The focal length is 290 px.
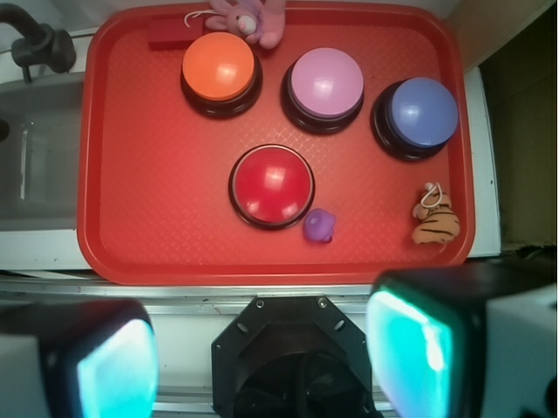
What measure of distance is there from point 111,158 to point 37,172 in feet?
0.29

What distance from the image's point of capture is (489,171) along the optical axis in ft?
1.01

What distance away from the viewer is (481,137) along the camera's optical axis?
0.31 metres

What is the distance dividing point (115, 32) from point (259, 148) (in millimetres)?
218

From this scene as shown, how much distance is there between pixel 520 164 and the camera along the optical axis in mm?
288

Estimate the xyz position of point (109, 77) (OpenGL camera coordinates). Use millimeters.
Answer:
(-173, 151, -308)

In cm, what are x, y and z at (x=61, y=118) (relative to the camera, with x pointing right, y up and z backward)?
(-22.7, 10.5, -30.5)

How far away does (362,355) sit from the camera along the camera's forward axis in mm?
264

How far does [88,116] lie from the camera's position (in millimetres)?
293

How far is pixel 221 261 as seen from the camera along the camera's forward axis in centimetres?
29.6

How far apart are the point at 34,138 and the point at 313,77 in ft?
1.02

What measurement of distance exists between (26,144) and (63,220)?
0.333 feet

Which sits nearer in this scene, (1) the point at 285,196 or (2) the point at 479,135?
(1) the point at 285,196

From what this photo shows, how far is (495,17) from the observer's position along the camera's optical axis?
24.3 centimetres

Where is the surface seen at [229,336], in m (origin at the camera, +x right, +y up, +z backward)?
(-0.034, -0.117, -0.270)

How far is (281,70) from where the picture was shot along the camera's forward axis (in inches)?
12.24

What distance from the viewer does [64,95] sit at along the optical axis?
30.7 cm

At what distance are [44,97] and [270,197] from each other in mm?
286

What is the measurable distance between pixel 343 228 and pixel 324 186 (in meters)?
0.05
